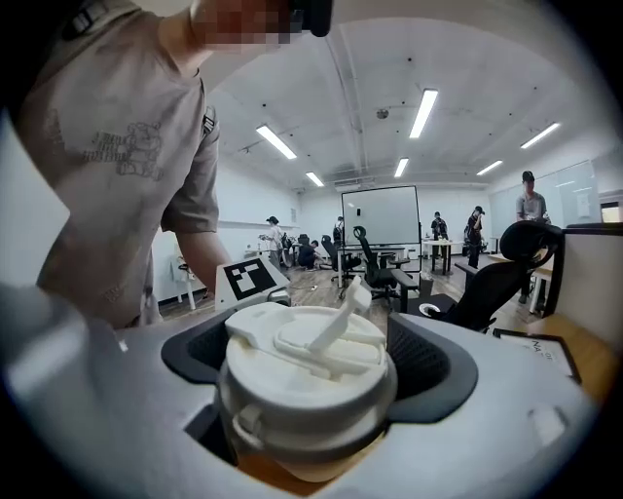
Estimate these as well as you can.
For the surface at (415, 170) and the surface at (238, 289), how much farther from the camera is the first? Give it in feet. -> 14.1
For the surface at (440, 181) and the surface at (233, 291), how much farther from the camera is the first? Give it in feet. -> 13.6
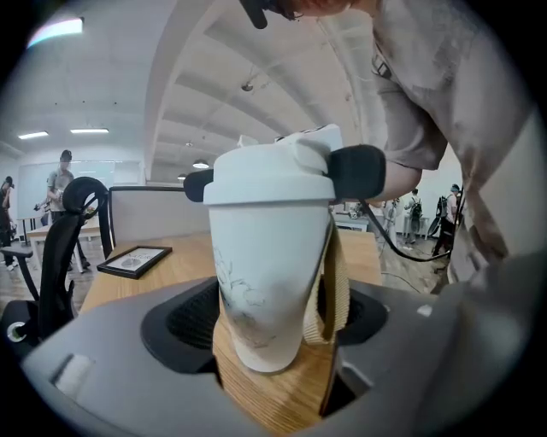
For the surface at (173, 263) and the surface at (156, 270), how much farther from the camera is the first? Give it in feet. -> 0.2
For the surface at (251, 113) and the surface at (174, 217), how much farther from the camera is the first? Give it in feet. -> 9.1
